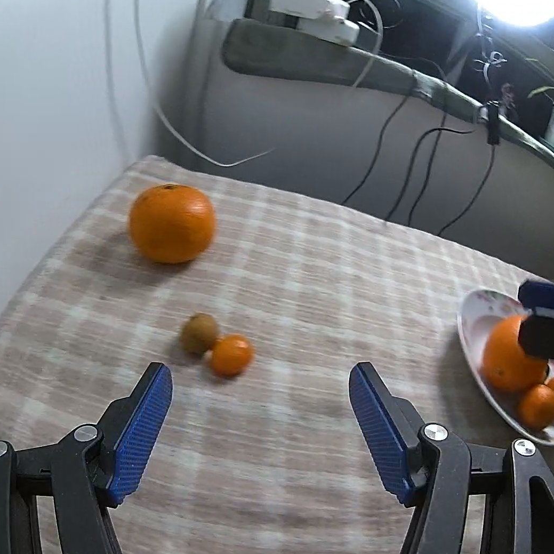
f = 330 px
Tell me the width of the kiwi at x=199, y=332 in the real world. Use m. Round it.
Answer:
0.02 m.
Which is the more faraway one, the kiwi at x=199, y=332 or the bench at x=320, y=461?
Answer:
The kiwi.
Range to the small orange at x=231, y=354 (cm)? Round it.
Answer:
20 cm.
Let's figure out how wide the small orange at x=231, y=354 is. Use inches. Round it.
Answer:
1 in.
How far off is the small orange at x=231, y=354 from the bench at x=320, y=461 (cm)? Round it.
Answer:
9 cm.
